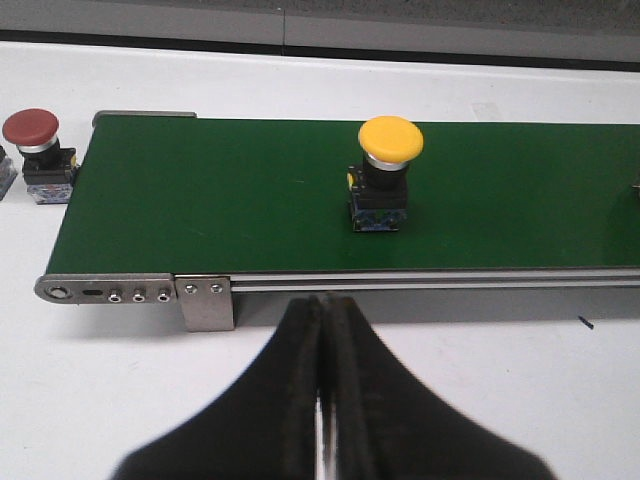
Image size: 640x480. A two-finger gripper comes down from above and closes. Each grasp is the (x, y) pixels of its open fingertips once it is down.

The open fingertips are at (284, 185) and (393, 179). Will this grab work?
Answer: No

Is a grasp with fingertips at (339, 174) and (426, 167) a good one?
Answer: Yes

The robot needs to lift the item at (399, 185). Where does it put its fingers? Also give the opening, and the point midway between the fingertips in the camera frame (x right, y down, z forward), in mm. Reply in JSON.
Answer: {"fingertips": [[337, 171], [428, 170]], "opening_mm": 59, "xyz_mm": [40, -30, 312]}

